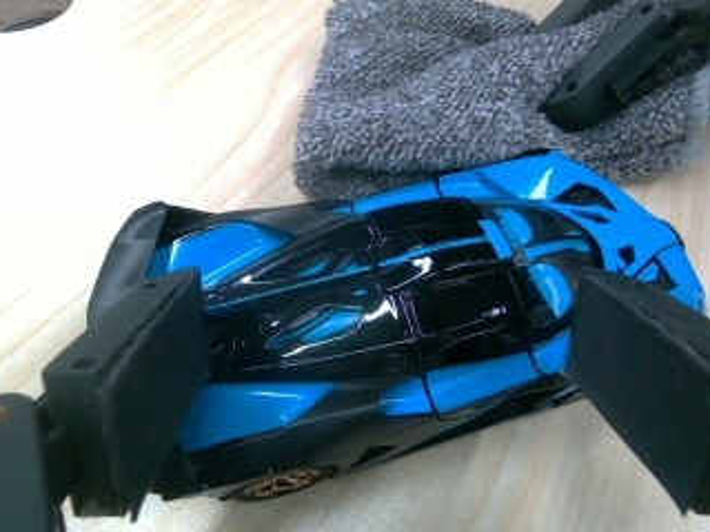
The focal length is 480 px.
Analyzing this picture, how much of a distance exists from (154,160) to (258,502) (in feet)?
0.400

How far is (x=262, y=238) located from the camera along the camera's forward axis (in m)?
0.116

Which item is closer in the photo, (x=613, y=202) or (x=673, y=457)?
(x=673, y=457)

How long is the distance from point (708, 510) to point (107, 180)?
7.05 inches

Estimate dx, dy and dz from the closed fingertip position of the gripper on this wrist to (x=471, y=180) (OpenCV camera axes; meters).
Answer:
(0.025, -0.031, 0.020)

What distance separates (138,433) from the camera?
0.063 metres

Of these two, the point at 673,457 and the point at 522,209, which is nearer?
the point at 673,457

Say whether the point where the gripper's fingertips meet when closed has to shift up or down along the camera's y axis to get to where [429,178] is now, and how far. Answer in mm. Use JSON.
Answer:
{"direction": "up", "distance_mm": 33}

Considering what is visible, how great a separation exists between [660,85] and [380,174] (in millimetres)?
93

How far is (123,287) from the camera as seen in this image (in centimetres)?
9.0

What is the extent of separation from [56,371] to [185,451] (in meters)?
0.030

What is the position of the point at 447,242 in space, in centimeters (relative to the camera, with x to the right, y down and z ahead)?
(2.1, -0.5, 11.1)

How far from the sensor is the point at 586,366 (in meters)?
0.089

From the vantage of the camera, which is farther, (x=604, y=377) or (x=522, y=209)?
(x=522, y=209)

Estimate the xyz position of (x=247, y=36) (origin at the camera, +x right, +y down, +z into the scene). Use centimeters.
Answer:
(-5.0, -10.6, 21.9)

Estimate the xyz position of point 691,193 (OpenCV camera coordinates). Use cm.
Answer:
(11.6, -2.5, 16.9)

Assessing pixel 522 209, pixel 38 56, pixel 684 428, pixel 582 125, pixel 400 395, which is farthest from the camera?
pixel 38 56

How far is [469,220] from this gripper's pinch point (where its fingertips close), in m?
0.028

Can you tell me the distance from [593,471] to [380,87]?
12.4 cm

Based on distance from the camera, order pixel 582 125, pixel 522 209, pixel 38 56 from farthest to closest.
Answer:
pixel 38 56 → pixel 582 125 → pixel 522 209

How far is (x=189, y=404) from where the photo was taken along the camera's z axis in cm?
7.9

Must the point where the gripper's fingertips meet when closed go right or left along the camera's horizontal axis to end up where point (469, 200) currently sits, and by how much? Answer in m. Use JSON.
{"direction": "right", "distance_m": 0.023}

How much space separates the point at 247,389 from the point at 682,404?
74 mm

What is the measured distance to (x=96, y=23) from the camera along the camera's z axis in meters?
0.224

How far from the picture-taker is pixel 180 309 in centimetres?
7.7

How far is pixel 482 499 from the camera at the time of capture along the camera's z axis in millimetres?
111

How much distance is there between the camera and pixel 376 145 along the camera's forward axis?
13.4cm
